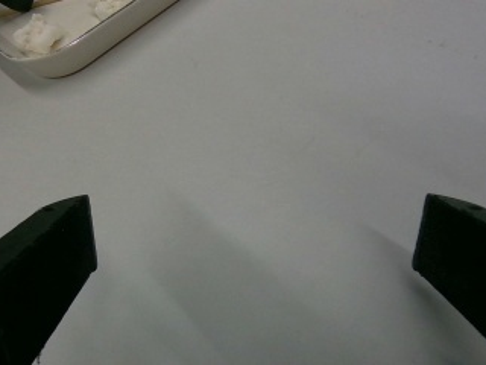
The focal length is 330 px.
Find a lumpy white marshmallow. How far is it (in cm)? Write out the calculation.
Pixel: (37, 37)
Edge pixels: (25, 50), (48, 23)
Size in pixels = √((48 - 25)² + (50 - 23)²) = 35 px
True size ≈ 2.1 cm
Depth = focal length · true size / size in pixels = 330 · 2.1 / 35 = 19.8 cm
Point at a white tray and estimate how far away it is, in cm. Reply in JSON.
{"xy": [94, 35], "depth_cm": 17.6}
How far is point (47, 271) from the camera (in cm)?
6.8
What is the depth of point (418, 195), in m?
0.11
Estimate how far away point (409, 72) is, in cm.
14.5
